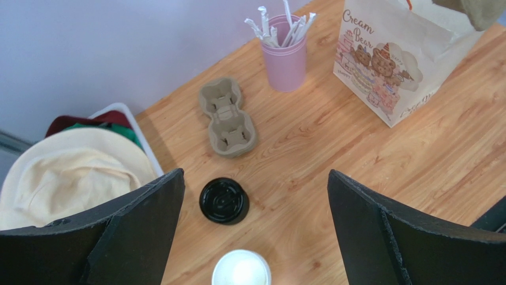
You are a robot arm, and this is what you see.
Tell me how much farther the gripper must advance to line up with the cream hat @ (85, 166). Report lengths in cm.
18 centimetres.
If we only count the gripper's forward direction, how far is the white paper carrier bag @ (403, 46) from the fingertips? Report lengths in cm.
32 centimetres.
What's the lateral misalignment of the white paper carrier bag @ (403, 46) relative to the jaws? Report lengths in cm.
25 centimetres right.
Estimate how far the cream hat @ (85, 166) sits to the left or right of the gripper tips. Report lengths in cm.
31 centimetres left.
